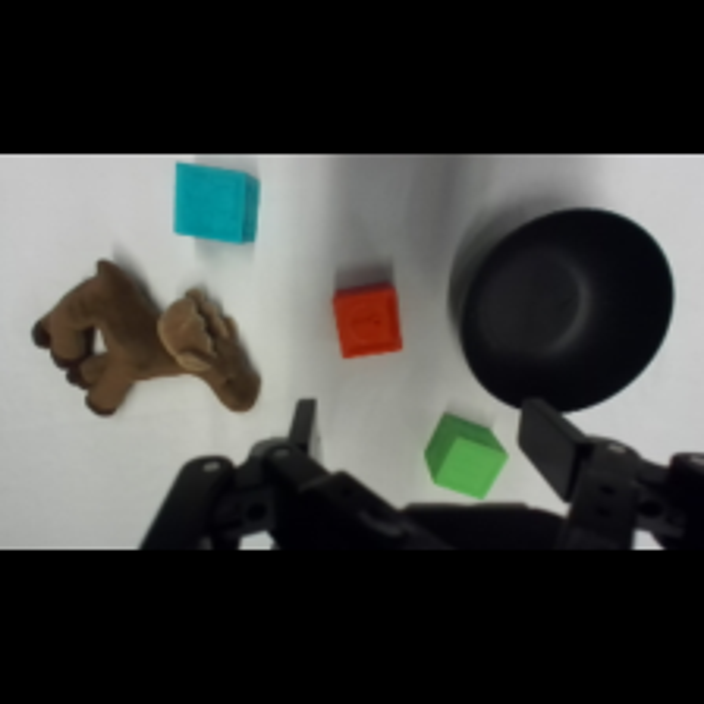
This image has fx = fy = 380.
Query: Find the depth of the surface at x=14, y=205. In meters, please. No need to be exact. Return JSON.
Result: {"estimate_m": 0.36}
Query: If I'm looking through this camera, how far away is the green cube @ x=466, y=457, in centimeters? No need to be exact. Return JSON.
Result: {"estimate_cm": 38}
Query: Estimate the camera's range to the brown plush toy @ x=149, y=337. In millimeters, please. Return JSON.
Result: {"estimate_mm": 364}
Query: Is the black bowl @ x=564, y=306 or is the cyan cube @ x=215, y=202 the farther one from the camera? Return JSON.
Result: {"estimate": "black bowl"}
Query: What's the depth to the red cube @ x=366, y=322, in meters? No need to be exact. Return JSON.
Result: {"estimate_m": 0.34}
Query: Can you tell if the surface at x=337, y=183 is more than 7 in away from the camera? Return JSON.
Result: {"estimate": true}
